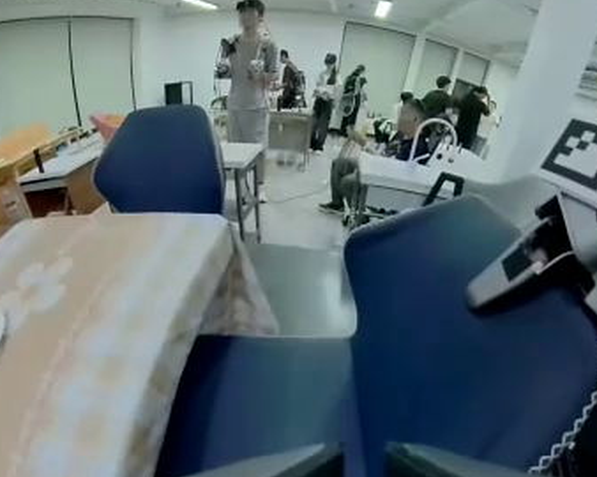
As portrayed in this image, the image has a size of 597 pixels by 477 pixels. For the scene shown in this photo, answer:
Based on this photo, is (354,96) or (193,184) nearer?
(193,184)

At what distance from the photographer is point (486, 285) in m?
0.184

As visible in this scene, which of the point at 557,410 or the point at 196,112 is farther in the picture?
the point at 196,112

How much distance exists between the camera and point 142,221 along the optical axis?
1.755 feet

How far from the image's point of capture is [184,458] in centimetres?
34.4

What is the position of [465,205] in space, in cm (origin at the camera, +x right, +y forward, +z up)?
(20.4, 29.9, 5.1)

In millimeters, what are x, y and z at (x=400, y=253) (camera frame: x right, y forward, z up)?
(142, 359, -17)

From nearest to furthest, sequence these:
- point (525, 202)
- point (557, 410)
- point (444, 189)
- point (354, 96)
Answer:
point (557, 410)
point (525, 202)
point (444, 189)
point (354, 96)

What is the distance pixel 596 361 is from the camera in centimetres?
9.0

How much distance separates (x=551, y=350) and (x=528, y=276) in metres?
0.059

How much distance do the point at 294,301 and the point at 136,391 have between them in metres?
1.036

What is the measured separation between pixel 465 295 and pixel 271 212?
2.455 m

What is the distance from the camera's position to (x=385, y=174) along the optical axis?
4.435ft

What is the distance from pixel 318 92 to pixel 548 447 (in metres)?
5.008

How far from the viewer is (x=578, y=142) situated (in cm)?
12.3

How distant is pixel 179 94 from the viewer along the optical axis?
5902 mm

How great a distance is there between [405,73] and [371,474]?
603.0 centimetres

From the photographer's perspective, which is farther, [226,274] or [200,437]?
[226,274]

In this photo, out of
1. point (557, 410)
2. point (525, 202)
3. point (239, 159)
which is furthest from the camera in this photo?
point (239, 159)

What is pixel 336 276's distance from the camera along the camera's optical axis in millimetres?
1414

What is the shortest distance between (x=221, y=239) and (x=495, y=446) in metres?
0.491

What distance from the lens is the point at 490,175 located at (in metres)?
1.202

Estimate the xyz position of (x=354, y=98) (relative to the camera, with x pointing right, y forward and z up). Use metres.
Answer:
(0.965, 5.122, 2.786)
